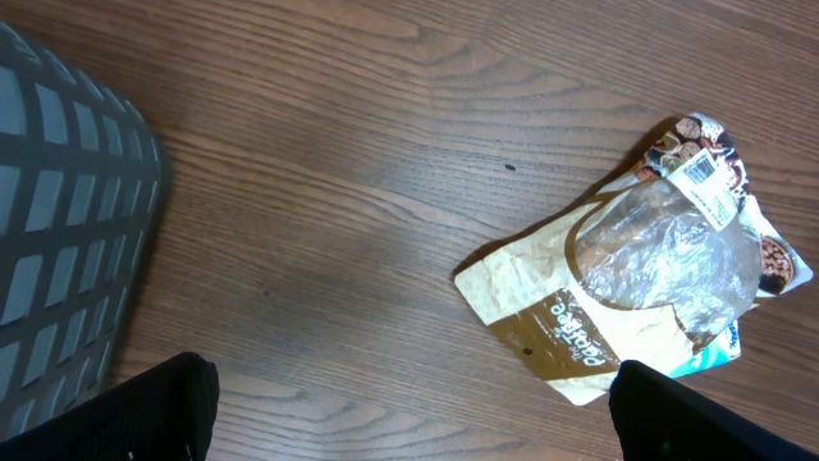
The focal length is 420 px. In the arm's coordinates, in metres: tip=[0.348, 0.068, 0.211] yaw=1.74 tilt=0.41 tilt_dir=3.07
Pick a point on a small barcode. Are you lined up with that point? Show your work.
Small barcode: at (698, 170)
Going straight down, the gripper lands at: (380, 261)
Offset right in the image: about 0.219 m
Offset up in the image: about 0.068 m
Image right, in the arm's axes = (cos(yaw), sin(yaw)) = (cos(1.74), sin(1.74)) = (-0.168, 0.986)
Image up, in the arm's axes = (-sin(yaw), cos(yaw)) = (-0.986, -0.168)
Move = offset right * image right + offset up * image up = 0.219 * (-0.168, 0.986) + 0.068 * (-0.986, -0.168) = (-0.104, 0.205) m
New position = tip + move = (0.348, 0.068) + (-0.104, 0.205) = (0.244, 0.273) m
Length of the move = sqrt((-0.104)^2 + 0.205^2) = 0.230 m
Lined up (within 0.02 m)? 0.230 >= 0.02, so no
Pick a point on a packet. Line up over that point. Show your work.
Packet: at (627, 283)
Going straight down, the gripper lands at: (380, 261)
Offset right in the image: about 0.166 m
Offset up in the image: about -0.010 m
Image right, in the arm's axes = (cos(yaw), sin(yaw)) = (cos(1.74), sin(1.74)) = (-0.168, 0.986)
Image up, in the arm's axes = (-sin(yaw), cos(yaw)) = (-0.986, -0.168)
Move = offset right * image right + offset up * image up = 0.166 * (-0.168, 0.986) + (-0.010) * (-0.986, -0.168) = (-0.018, 0.165) m
New position = tip + move = (0.348, 0.068) + (-0.018, 0.165) = (0.330, 0.233) m
Length of the move = sqrt((-0.018)^2 + 0.165^2) = 0.166 m
Already lined up (within 0.02 m)? 0.166 >= 0.02, so no
